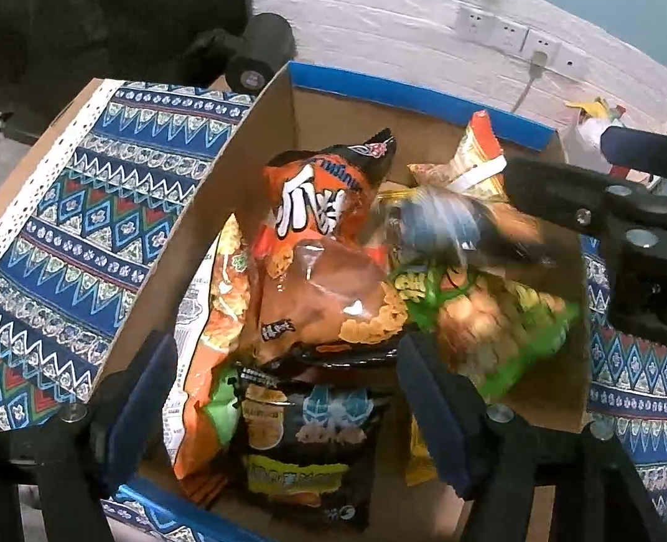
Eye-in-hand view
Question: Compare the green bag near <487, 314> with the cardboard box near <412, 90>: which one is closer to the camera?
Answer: green bag

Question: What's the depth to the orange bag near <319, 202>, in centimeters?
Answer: 21.1

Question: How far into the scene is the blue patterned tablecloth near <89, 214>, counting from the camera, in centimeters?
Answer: 31.6

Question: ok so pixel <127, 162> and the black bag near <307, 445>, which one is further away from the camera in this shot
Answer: pixel <127, 162>

